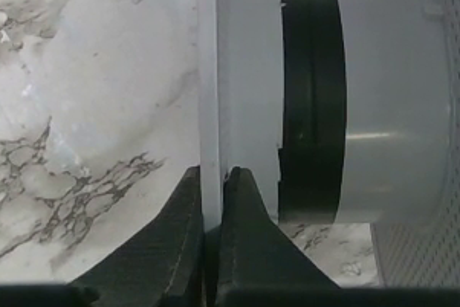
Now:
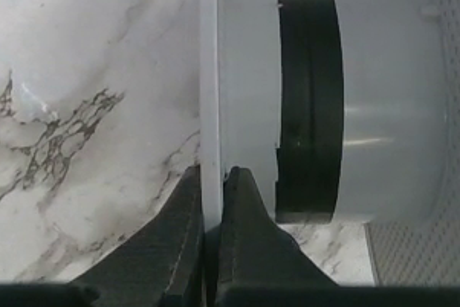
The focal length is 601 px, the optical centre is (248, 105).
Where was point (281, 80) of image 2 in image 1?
moved
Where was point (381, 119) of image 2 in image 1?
moved
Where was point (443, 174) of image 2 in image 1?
moved
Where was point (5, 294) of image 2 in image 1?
on the gripper
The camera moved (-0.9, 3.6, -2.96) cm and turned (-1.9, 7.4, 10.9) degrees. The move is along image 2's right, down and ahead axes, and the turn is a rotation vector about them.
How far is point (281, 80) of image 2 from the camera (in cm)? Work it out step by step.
Match in image 1: it moved, so can't triangulate
Depth ≈ 16.1 cm
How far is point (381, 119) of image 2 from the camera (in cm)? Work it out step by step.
Match in image 1: it moved, so can't triangulate
Depth ≈ 16.1 cm
